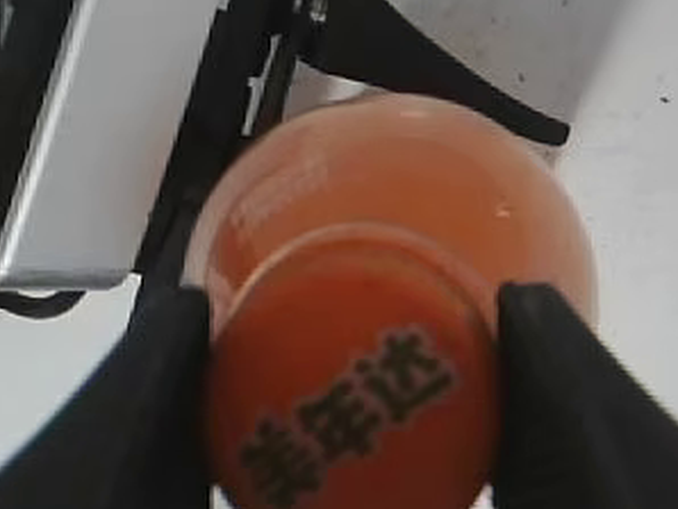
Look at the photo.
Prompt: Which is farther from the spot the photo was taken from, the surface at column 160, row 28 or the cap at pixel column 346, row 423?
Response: the surface at column 160, row 28

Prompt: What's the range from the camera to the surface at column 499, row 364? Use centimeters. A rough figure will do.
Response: 11 cm

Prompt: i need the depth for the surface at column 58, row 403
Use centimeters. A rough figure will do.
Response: 37 cm

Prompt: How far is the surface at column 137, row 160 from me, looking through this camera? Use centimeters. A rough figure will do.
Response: 18 cm

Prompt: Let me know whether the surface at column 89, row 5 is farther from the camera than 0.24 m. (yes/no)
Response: no

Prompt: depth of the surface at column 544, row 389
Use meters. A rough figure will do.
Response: 0.10 m

